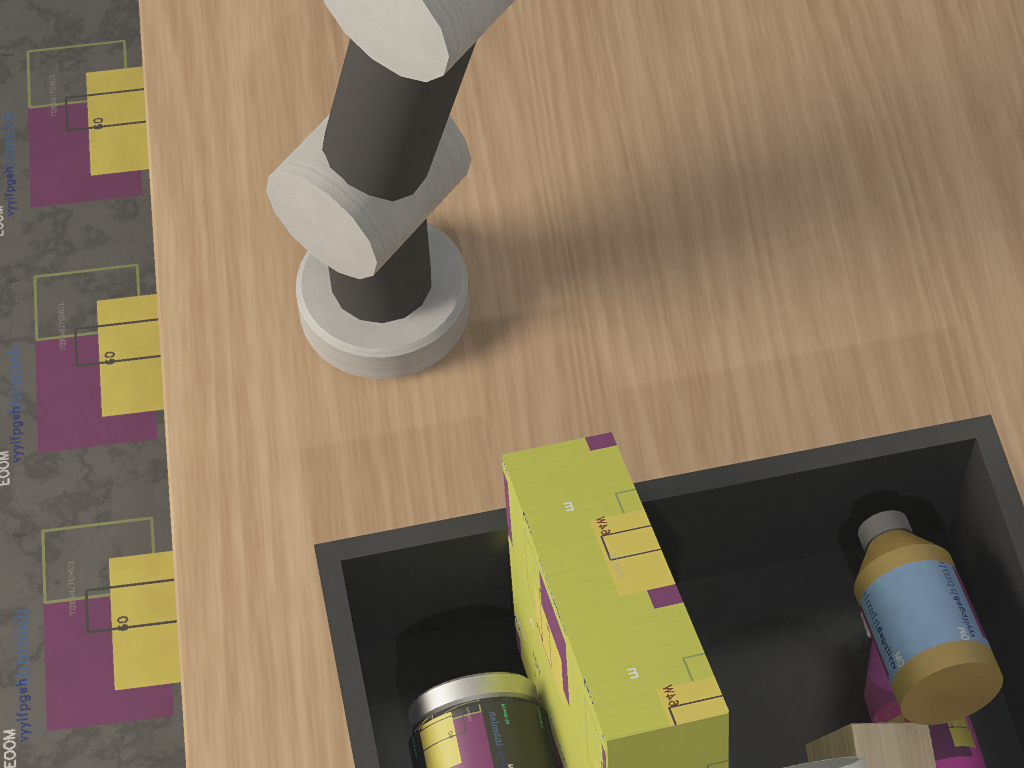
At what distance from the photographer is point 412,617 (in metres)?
1.442

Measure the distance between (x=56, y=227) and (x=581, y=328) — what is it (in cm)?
127.0

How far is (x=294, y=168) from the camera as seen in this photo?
141.5cm

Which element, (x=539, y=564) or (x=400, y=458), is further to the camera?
(x=400, y=458)

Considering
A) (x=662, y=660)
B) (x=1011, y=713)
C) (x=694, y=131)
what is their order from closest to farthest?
(x=662, y=660) < (x=1011, y=713) < (x=694, y=131)

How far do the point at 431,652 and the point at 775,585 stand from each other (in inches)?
8.46

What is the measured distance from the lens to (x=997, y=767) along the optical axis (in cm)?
141.3

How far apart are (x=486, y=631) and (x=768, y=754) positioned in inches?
7.31

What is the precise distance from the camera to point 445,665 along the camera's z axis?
57.18 inches

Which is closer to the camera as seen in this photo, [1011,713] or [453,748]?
[453,748]

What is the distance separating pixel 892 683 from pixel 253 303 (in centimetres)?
51.1

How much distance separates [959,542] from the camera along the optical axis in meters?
1.472

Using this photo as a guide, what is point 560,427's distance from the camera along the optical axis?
5.048 ft

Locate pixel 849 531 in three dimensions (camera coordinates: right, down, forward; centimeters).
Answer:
(20.6, 9.0, 146.5)

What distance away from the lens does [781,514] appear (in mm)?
1425

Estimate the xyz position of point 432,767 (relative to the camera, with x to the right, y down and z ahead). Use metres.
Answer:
(-0.044, 0.210, 1.319)

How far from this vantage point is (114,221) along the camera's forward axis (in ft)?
8.892
